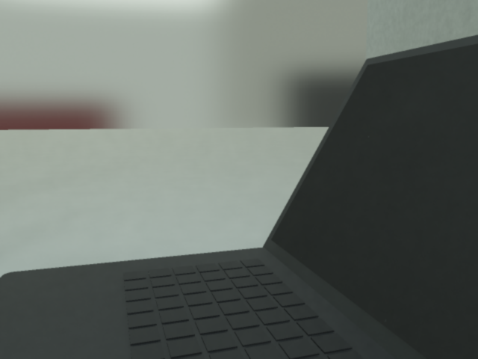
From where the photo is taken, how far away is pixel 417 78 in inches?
12.60

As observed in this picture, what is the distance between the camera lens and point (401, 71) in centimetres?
34.4

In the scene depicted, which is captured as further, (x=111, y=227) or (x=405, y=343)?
(x=111, y=227)

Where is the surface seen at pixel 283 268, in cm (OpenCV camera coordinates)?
(3.6, 7.1, 34.8)

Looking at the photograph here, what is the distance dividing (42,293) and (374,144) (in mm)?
262

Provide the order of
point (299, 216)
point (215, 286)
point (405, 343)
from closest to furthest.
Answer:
point (405, 343)
point (215, 286)
point (299, 216)

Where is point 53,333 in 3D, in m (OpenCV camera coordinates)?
(-0.105, 0.087, 0.246)

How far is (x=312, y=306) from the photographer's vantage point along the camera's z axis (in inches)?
10.96

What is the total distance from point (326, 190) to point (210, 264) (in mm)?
112

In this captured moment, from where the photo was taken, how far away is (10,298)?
292 millimetres

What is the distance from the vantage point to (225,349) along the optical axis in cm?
22.7

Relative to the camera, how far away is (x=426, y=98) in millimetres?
299

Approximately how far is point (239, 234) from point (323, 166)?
0.498ft

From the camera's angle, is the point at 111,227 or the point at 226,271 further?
the point at 111,227

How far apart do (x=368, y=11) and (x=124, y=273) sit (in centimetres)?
456.7

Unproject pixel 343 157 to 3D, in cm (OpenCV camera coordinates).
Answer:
(8.6, -1.8, 35.6)

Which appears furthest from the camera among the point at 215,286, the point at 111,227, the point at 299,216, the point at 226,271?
the point at 111,227

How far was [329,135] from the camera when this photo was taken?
0.40 m

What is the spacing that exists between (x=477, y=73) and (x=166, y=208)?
0.45 meters

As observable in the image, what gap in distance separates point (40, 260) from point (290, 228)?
0.23 metres

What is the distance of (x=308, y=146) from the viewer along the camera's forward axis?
1.78 meters

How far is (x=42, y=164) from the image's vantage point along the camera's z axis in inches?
47.63

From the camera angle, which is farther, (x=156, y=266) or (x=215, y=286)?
(x=156, y=266)
